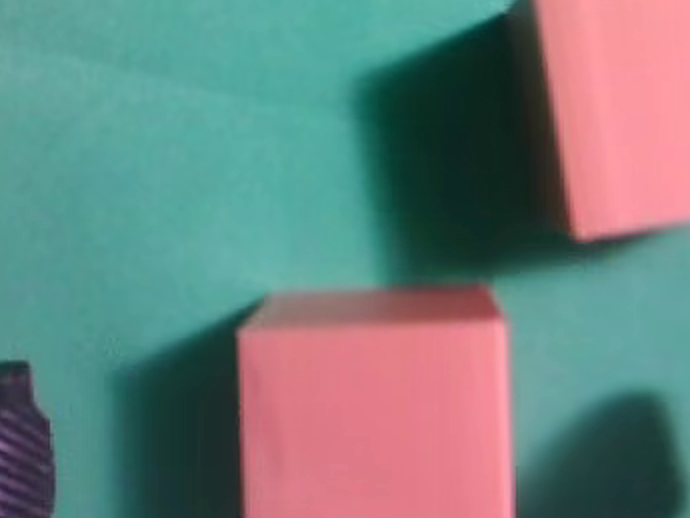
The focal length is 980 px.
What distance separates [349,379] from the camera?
0.111 metres

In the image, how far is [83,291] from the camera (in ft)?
0.471

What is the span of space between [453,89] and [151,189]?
45 mm

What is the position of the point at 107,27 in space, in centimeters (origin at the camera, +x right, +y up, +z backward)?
(-3.4, 3.3, -13.9)

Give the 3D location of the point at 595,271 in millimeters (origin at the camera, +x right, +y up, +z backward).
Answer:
(35, -2, -138)

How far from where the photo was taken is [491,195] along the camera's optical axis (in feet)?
0.451

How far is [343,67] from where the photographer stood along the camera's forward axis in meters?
0.137

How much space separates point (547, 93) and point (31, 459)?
0.069m

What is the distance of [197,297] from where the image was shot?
0.142 meters

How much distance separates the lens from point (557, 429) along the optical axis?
14.1cm

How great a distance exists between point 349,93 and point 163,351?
0.045 metres

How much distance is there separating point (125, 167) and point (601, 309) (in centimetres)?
7.0

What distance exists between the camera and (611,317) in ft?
0.454

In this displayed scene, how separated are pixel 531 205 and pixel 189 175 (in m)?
0.049

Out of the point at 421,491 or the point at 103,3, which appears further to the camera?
the point at 103,3

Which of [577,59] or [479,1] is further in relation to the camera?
[479,1]

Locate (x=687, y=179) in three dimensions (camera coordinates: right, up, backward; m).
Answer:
(0.037, 0.009, -0.105)

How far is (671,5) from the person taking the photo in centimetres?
10.3

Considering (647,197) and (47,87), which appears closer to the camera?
(647,197)

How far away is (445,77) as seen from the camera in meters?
0.136

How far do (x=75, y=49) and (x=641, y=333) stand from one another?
9.0cm
